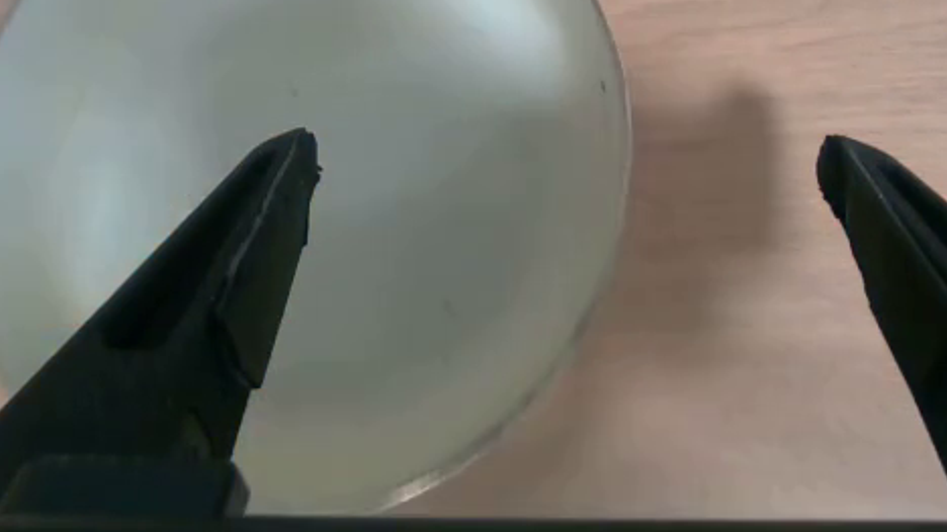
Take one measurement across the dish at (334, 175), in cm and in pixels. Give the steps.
Actual size ≈ 16.3 cm
Opposite edges: (11, 17), (594, 303)
Size in the image = √((594 - 11)² + (303 - 17)²) = 649 px
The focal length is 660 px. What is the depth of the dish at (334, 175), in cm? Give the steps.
Depth = focal length × actual size / size in the image = 660 × 16.3 / 649 = 16.6 cm
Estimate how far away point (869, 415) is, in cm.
14.1
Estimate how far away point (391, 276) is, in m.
0.16
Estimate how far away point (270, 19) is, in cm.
18.0
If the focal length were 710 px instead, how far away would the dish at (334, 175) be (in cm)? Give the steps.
Depth = focal length × actual size / size in the image = 710 × 16.3 / 649 = 17.8 cm
